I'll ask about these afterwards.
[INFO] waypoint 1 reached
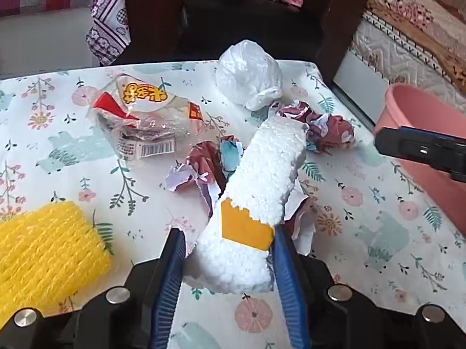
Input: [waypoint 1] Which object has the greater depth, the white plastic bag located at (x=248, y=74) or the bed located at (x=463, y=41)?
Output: the bed
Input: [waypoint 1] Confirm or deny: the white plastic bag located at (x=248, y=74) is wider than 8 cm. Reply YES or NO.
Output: NO
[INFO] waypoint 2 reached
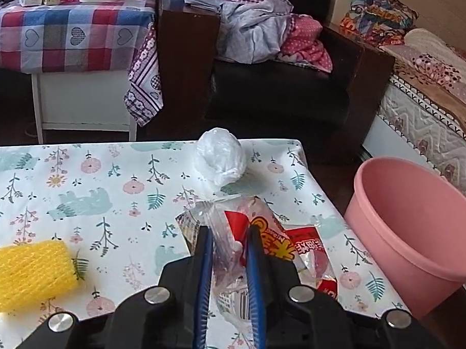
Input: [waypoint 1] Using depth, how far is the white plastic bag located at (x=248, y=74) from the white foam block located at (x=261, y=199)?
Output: Straight line: 16.9 cm.
